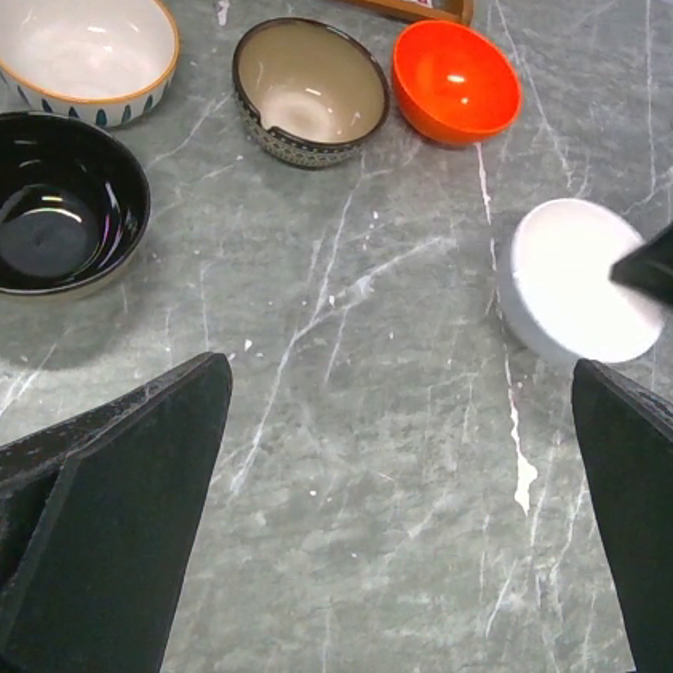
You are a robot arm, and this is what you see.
Q1. Which side of the frame, right or left, holds the white bowl @ (80, 40)?
A1. left

Q2. Between the black bowl @ (27, 202) and the image centre, which has the smaller pixel x-coordinate, the centre or the object?
A2. the object

